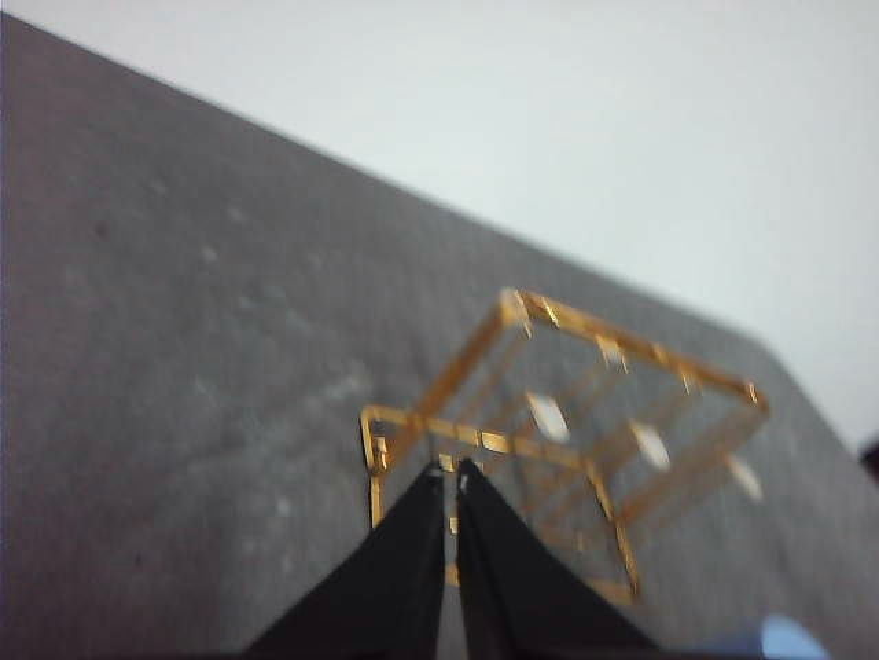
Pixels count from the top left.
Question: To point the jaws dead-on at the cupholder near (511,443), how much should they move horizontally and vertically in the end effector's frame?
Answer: To line the gripper up with the cupholder near (511,443) in its own frame, it should move 2.1 inches right and 8.3 inches down.

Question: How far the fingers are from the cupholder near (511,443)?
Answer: The Euclidean distance from the gripper fingertips to the cupholder near (511,443) is 16.9 inches.

